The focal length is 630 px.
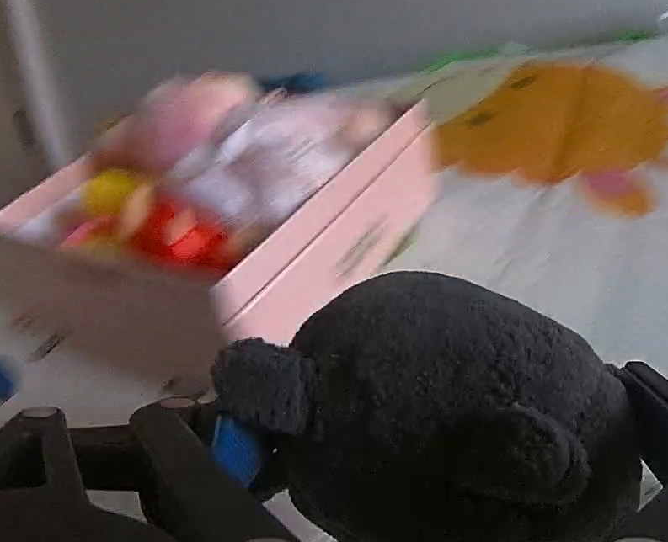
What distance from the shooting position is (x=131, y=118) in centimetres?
36.6

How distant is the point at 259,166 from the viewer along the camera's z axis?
0.897 feet

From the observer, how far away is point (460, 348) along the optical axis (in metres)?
0.105

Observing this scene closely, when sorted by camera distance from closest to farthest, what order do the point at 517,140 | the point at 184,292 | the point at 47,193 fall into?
the point at 184,292, the point at 47,193, the point at 517,140

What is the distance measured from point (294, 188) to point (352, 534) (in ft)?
0.634

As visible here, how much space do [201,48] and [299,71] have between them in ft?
0.817

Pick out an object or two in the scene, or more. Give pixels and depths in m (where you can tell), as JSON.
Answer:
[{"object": "box", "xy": [241, 243]}, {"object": "black plush toy", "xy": [445, 411], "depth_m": 0.101}]

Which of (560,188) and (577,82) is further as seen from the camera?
(577,82)

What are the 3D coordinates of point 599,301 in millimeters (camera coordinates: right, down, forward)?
(129, 16, 289)

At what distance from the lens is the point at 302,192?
0.282m

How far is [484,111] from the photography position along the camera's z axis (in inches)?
18.80

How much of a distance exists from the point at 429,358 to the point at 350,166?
0.210m

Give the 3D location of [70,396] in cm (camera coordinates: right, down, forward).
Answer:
(-13.7, 6.5, 29.9)

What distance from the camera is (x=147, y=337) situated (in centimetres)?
28.2

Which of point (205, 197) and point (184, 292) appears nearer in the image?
point (184, 292)

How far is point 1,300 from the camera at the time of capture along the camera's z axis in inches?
15.28

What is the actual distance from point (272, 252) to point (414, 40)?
1.014 m

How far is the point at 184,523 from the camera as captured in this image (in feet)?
0.228
